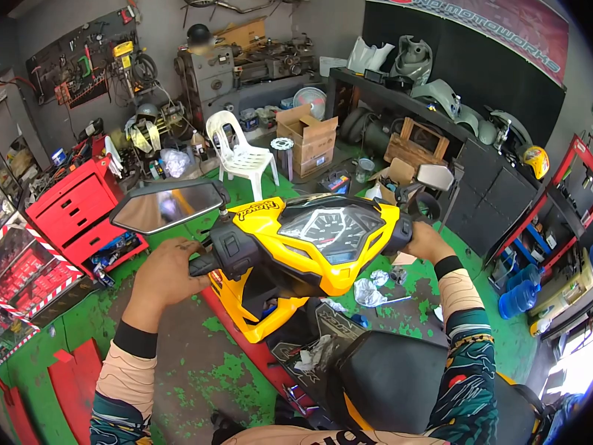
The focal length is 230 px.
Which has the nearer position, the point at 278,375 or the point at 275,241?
the point at 275,241

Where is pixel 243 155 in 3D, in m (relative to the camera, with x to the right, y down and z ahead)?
(-0.435, -0.559, 1.812)

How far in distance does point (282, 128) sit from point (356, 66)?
1034 millimetres

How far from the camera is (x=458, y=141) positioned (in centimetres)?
147.2

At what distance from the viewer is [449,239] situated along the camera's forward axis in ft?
6.28

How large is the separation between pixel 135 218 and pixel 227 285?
1.032ft

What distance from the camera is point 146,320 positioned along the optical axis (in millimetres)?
234

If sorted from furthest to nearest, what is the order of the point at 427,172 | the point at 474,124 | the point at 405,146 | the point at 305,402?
the point at 405,146 → the point at 474,124 → the point at 305,402 → the point at 427,172

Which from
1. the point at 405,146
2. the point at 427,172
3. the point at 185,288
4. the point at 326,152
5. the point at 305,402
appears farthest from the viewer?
the point at 326,152

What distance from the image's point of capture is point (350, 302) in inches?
57.49

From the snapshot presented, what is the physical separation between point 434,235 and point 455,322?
0.696 feet

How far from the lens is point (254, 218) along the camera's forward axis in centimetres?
35.6

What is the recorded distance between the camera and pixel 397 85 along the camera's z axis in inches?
61.70

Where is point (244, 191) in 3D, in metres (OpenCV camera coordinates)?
(-0.457, -0.277, 1.986)

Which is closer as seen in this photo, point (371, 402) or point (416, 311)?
point (371, 402)

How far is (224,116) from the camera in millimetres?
1610

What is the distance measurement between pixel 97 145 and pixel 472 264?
331.7 cm

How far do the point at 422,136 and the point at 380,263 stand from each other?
1210 millimetres

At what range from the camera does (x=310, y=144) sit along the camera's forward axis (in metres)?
1.99

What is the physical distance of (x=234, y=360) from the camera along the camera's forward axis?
117.8cm

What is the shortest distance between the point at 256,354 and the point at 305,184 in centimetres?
163.5

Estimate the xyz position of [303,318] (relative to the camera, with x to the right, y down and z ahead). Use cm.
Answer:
(3.3, 38.6, 85.9)

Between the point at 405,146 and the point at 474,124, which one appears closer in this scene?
the point at 474,124
